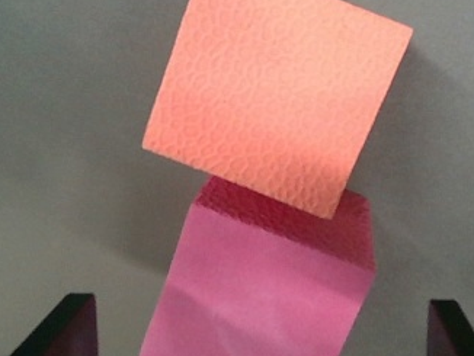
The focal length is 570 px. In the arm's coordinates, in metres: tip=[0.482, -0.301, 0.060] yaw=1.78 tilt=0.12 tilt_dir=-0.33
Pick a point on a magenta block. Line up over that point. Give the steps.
Magenta block: pixel (269, 279)
Going straight down, the gripper lands at: (266, 310)
Gap right in the image ≈ 0.001 m
Gap up in the image ≈ 0.011 m
Image right, in the arm's axes = (cos(yaw), sin(yaw)) = (cos(1.78), sin(1.78)) = (-0.208, 0.978)
Image up, in the arm's axes = (-sin(yaw), cos(yaw)) = (-0.978, -0.208)
Move = gap right * image right + gap up * image up = 0.001 * (-0.208, 0.978) + 0.011 * (-0.978, -0.208) = (-0.011, -0.001) m
Target = tip + move = (0.482, -0.301) + (-0.011, -0.001) = (0.471, -0.302) m
Length of the move = sqrt((-0.011)^2 + (-0.001)^2) = 0.011 m
Lined up before moving (within 0.02 m)? 0.011 < 0.02, so yes
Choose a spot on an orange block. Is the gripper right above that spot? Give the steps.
Orange block: pixel (279, 73)
Going straight down, the gripper lands at: (266, 310)
Gap right in the image ≈ 0.007 m
Gap up in the image ≈ 0.074 m
Image right, in the arm's axes = (cos(yaw), sin(yaw)) = (cos(1.78), sin(1.78)) = (-0.208, 0.978)
Image up, in the arm's axes = (-sin(yaw), cos(yaw)) = (-0.978, -0.208)
Move = gap right * image right + gap up * image up = 0.007 * (-0.208, 0.978) + 0.074 * (-0.978, -0.208) = (-0.074, -0.009) m
Target = tip + move = (0.482, -0.301) + (-0.074, -0.009) = (0.408, -0.310) m
Length of the move = sqrt((-0.074)^2 + (-0.009)^2) = 0.075 m
Lined up (within 0.02 m)? 0.075 >= 0.02, so no
